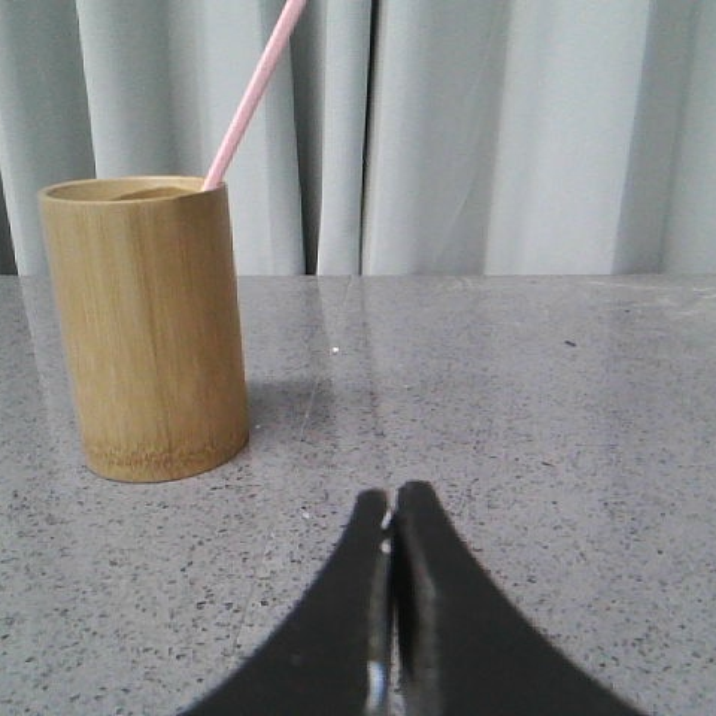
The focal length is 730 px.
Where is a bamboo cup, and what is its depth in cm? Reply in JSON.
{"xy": [146, 330], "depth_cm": 31.3}
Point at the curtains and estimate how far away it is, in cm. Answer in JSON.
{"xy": [545, 134], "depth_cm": 67.1}
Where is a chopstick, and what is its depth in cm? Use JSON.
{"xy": [254, 93], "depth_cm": 32.7}
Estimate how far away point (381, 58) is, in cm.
63.3
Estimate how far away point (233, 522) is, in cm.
30.6
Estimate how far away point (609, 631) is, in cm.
24.5
